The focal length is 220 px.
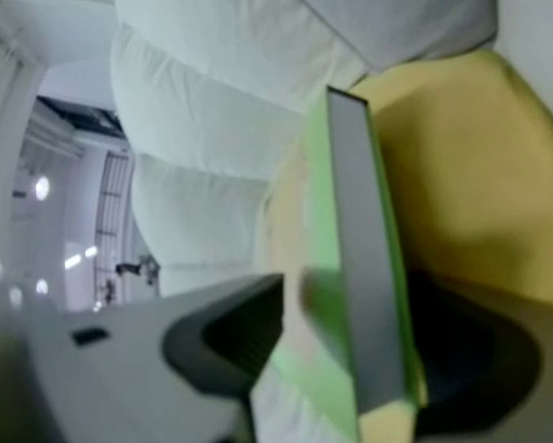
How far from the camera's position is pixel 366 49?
0.136m

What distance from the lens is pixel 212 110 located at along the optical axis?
250 mm

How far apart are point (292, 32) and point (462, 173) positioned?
181 mm

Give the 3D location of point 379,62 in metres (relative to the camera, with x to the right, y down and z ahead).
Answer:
(0.083, -0.137, 0.141)

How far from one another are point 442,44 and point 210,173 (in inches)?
13.04

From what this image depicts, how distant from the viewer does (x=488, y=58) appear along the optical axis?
0.060 m

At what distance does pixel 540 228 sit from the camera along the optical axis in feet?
0.141

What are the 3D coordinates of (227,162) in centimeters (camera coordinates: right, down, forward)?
(-7.2, -8.1, 31.0)

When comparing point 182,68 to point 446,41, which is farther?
point 182,68

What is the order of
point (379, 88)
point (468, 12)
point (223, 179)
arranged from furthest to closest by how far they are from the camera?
point (223, 179)
point (379, 88)
point (468, 12)

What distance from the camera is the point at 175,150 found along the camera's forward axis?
319 millimetres

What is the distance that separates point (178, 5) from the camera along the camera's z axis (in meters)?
0.145

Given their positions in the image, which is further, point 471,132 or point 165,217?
point 165,217

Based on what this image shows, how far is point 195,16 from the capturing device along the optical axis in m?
0.151

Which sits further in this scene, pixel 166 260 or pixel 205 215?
pixel 166 260

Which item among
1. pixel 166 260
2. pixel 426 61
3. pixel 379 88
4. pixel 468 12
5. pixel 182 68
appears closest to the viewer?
pixel 468 12

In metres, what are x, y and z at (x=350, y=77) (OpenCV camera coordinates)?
(0.069, -0.145, 0.180)

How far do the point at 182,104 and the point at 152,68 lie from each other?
6.6cm

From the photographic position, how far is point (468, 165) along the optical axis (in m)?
0.068

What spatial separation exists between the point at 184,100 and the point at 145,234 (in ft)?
0.922

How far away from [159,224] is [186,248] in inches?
2.58

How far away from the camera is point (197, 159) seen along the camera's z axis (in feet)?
1.045

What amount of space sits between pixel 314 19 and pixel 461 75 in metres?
0.137
